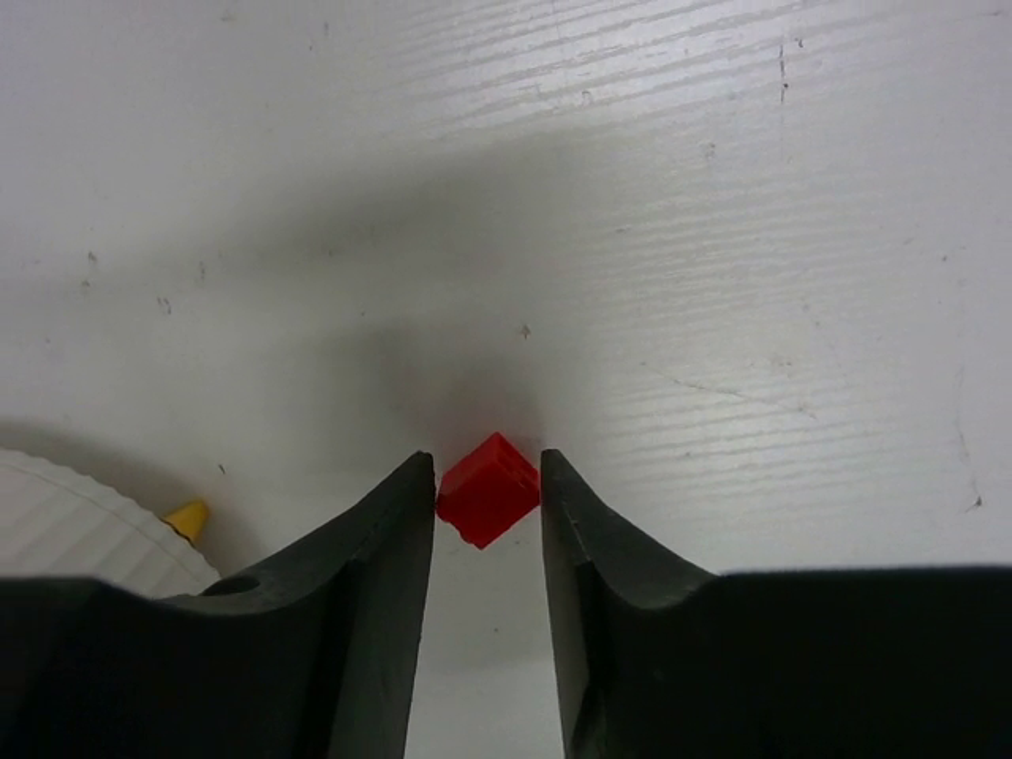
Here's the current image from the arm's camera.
(1) Range to the tiny red brick @ (x=490, y=489)? Give it in cm.
Solution: 14.3
(2) Does a 4 centimetres opening suffice to grasp the tiny red brick @ (x=490, y=489) across its width?
Solution: yes
